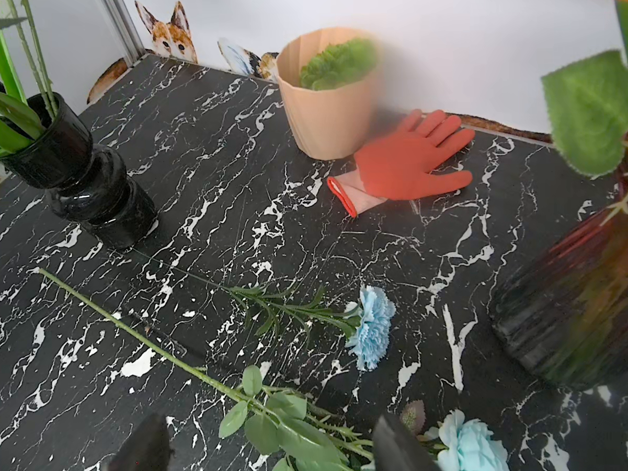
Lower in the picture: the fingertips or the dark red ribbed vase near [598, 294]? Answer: The fingertips are lower in the picture.
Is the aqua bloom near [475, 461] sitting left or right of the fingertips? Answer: From what I can see, right.
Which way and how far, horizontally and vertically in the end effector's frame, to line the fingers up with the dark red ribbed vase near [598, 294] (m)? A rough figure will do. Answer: In the end effector's frame, pointing the fingers straight at the dark red ribbed vase near [598, 294] calls for a shift of 0.22 metres right and 0.05 metres down.
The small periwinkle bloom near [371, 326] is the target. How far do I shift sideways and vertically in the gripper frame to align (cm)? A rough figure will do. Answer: The gripper should go 10 centimetres right and 15 centimetres down.
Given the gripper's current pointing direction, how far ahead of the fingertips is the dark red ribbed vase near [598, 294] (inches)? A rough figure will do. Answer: Estimated 5 inches.
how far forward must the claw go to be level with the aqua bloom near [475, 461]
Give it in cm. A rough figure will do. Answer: Close to 9 centimetres.
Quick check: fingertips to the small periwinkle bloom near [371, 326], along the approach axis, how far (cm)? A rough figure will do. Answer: Roughly 21 centimetres.
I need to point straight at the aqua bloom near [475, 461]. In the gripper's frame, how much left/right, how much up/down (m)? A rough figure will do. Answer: In the gripper frame, pointing the fingers straight at the aqua bloom near [475, 461] calls for a shift of 0.14 metres right and 0.16 metres down.
